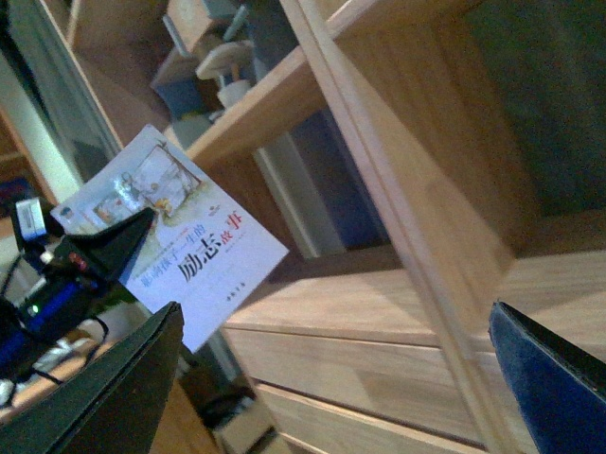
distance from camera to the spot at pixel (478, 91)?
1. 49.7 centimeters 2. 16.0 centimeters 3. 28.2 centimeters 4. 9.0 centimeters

1

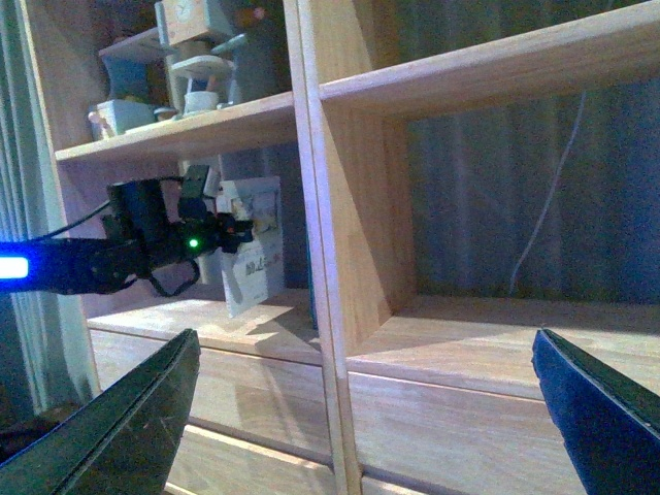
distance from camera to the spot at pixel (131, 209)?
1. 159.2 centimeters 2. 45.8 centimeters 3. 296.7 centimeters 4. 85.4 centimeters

2

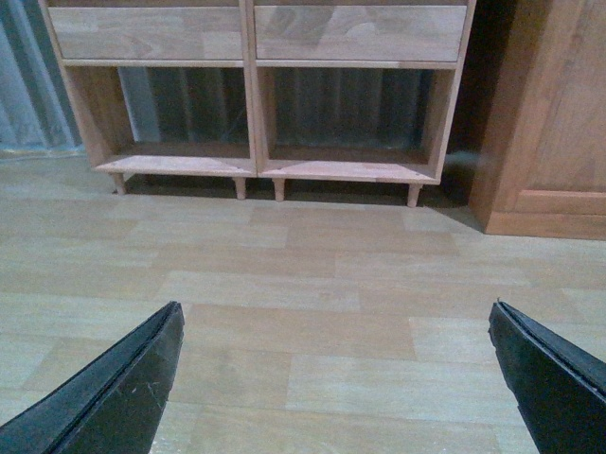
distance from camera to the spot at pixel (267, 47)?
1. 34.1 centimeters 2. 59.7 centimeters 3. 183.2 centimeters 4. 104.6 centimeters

4

